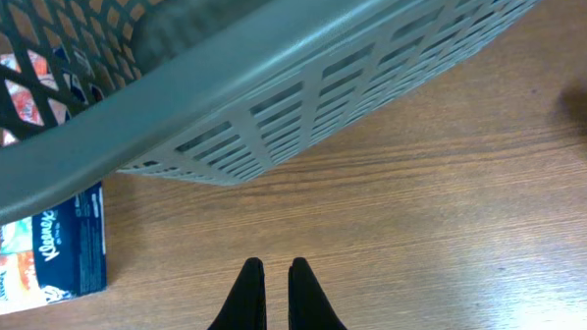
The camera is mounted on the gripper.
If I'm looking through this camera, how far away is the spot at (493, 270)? 31.7 cm
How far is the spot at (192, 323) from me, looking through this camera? 32.2 cm
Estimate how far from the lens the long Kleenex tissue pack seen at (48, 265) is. 28.7 cm
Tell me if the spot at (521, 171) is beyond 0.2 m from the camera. yes
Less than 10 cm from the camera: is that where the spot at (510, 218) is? no
